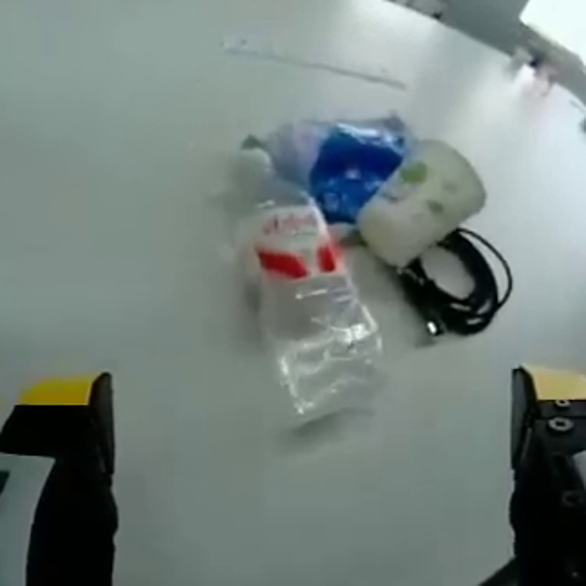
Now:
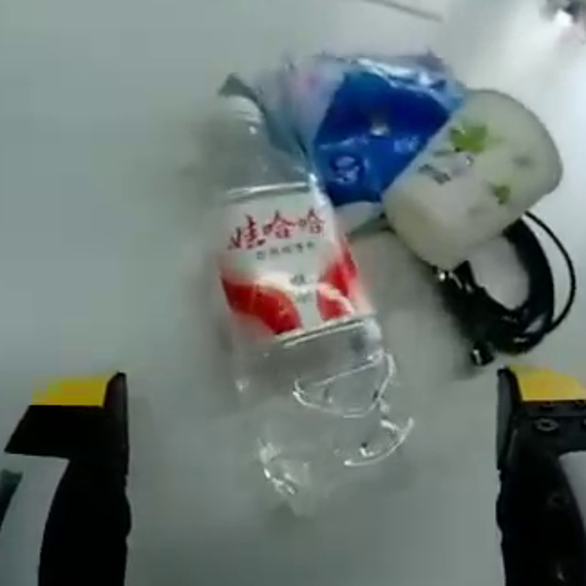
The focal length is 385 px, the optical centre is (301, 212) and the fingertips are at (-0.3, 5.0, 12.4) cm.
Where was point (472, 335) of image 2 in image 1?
[427, 316]
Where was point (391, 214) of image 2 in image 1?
[363, 230]
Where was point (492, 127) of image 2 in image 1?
[428, 163]
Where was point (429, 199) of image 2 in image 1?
[387, 215]
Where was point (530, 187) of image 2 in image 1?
[458, 203]
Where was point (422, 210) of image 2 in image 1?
[383, 223]
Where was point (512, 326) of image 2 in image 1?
[464, 312]
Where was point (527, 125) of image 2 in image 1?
[453, 160]
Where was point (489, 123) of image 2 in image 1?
[425, 161]
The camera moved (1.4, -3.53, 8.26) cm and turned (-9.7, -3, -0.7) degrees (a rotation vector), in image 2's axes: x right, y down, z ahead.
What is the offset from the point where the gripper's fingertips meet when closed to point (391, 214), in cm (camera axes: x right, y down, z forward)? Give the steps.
Match in image 1: (363, 230)
Lens distortion: small
Without the rotation = (363, 230) rotated by (9.7, 3, 0.7) degrees = (385, 165)
Shift in y = 165 − 214 = -49 px
Pixels from centre = 165 − 212 = -47 px
Depth = (focal length × move down − pixels from centre × move ahead) ÷ shift = (385 × (-3.53) − (-47) × 8.26) ÷ (-49) = (-1359.05 − (-388.22)) ÷ (-49) = -970.83 ÷ (-49) = 19.8 cm
Right of the camera = (x − centre x) × depth ÷ focal length = (391 − 301) × 19.8 ÷ 385 = 4.6 cm
Down from the camera = (y − centre y) × depth ÷ focal length = (214 − 212) × 19.8 ÷ 385 = 0.1 cm
From the fingertips = (right, down, depth) − fingertips = (4.6, 0.1, 19.8) − (-0.3, 5.0, 12.4) = (4.9, -4.9, 7.4) cm
If I closed now, would that point be between the fingertips? no
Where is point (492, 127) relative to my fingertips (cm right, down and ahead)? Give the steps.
Match in image 1: (428, 163)
Lens distortion: too large to triangulate
Depth by eye ≈ 16.9 cm
Right of the camera ≈ 9.4 cm
Down from the camera ≈ -4.2 cm
From the fingertips = (right, down, depth) − fingertips = (9.4, -4.2, 16.9) − (-0.3, 5.0, 12.4) = (9.7, -9.2, 4.5) cm
If I closed now, would that point be between the fingertips? no
